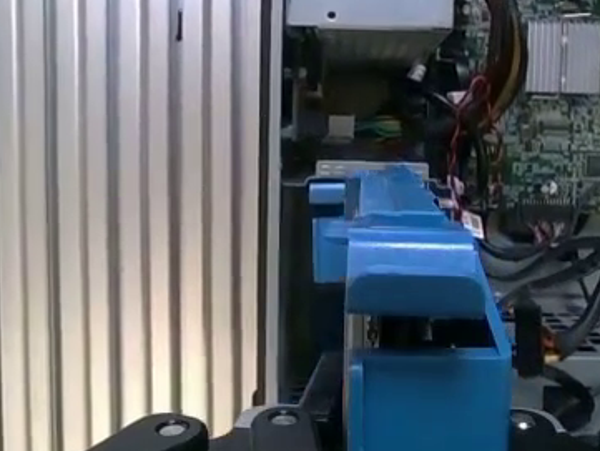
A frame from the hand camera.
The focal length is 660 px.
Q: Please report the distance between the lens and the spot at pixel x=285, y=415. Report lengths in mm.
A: 116 millimetres.
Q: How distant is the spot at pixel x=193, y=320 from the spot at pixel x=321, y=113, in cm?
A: 20.0 centimetres.
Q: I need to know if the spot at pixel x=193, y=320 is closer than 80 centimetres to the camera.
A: Yes.
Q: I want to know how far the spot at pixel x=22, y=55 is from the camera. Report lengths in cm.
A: 41.4 centimetres.
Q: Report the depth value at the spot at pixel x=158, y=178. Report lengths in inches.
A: 16.5 inches.
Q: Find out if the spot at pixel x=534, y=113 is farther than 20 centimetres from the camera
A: Yes.
